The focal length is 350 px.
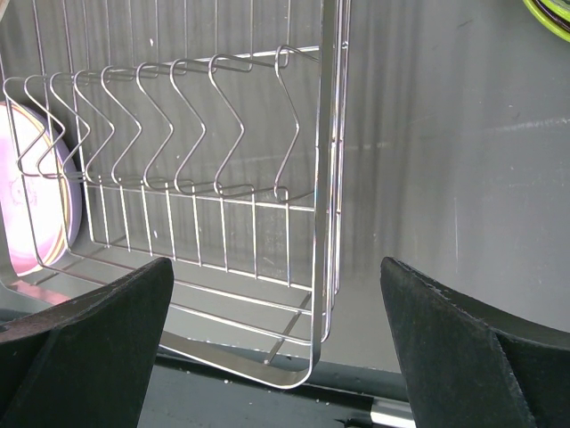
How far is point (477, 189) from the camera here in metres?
0.227

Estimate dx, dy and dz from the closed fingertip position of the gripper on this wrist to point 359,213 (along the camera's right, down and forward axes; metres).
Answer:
(0.060, -0.023, 0.117)

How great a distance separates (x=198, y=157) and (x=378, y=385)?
10.12 inches

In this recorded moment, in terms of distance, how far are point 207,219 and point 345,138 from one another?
151 mm

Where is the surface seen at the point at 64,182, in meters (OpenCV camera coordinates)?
(-0.240, -0.038, 0.377)

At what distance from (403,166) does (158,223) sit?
0.811 feet

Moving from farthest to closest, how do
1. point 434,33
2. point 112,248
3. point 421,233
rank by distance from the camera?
point 112,248 > point 421,233 > point 434,33

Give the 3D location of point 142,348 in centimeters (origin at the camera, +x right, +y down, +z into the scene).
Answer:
(-4.8, 4.4, 11.6)

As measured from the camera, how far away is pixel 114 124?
0.361 metres

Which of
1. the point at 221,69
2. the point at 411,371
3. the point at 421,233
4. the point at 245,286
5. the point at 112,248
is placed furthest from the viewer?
the point at 112,248

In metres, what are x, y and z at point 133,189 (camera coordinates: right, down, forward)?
(-0.158, -0.029, 0.361)

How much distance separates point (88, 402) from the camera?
0.084 m

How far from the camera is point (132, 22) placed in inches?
12.77

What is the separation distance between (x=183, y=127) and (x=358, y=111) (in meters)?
0.163

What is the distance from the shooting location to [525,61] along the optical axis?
0.664 ft

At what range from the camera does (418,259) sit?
0.831ft

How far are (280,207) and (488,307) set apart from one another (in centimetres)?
20.8

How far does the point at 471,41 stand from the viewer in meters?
0.212

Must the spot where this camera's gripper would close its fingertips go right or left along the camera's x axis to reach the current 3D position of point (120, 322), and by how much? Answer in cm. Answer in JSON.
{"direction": "left", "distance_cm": 4.4}

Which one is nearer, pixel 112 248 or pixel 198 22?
pixel 198 22

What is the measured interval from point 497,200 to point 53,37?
0.457m

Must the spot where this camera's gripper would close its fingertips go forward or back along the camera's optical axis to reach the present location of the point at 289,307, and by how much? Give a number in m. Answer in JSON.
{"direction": "forward", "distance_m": 0.110}

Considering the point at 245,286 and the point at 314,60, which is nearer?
the point at 314,60

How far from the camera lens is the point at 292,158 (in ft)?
0.922

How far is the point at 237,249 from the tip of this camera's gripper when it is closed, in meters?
0.179

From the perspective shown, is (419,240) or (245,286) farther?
(245,286)

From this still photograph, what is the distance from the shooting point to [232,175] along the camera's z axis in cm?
30.9
